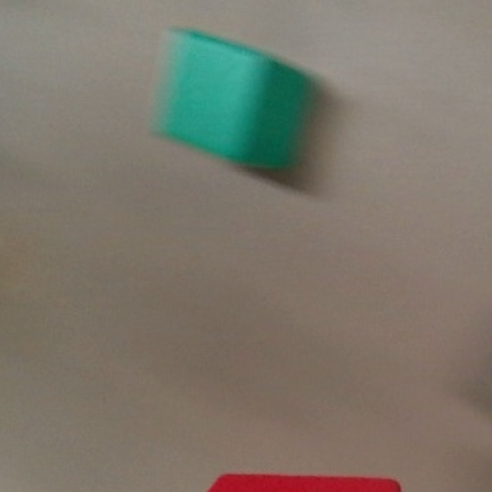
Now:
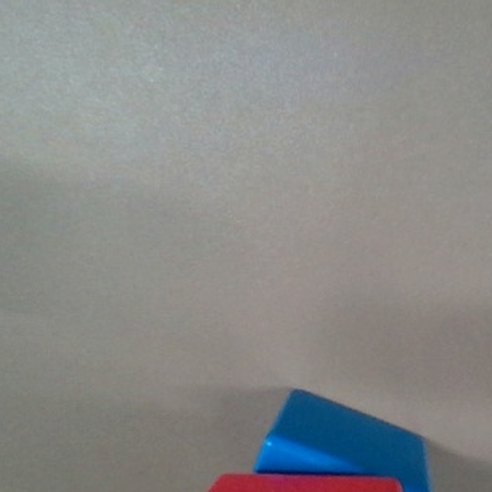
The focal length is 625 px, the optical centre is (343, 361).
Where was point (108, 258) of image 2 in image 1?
[454, 194]
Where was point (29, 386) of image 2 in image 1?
[370, 276]
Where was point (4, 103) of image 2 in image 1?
[410, 74]
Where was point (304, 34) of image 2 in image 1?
out of view
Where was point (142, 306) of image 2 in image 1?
[469, 233]
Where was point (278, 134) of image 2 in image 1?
out of view
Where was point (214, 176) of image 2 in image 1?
out of view
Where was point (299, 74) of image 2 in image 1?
out of view
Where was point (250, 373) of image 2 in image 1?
out of view
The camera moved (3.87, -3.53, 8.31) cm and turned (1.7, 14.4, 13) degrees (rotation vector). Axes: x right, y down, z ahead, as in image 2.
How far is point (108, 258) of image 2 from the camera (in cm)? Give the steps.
Match in image 1: (454, 194)
Lens distortion: small
Corrected for the turn = (454, 194) rotated by (-1.7, -14.4, -13) degrees = (259, 212)
Disparity in x = 259 - 108 = 151 px
Pixels from centre = 259 - 343 = -84 px
Depth = (focal length * move right - pixels from centre * move ahead) / disparity = (625 * 3.87 - (-84) * 8.31) / 151 = (2418.75 - (-698.04)) / 151 = 3116.79 / 151 = 20.6 cm
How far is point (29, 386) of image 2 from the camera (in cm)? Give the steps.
Match in image 1: (370, 276)
Lens distortion: small
Corrected for the turn = (370, 276) rotated by (-1.7, -14.4, -13) degrees = (194, 307)
Disparity in x = 194 - 29 = 165 px
Pixels from centre = 194 - 343 = -149 px
Depth = (focal length * move right - pixels from centre * move ahead) / disparity = (625 * 3.87 - (-149) * 8.31) / 165 = (2418.75 - (-1238.19)) / 165 = 3656.94 / 165 = 22.2 cm
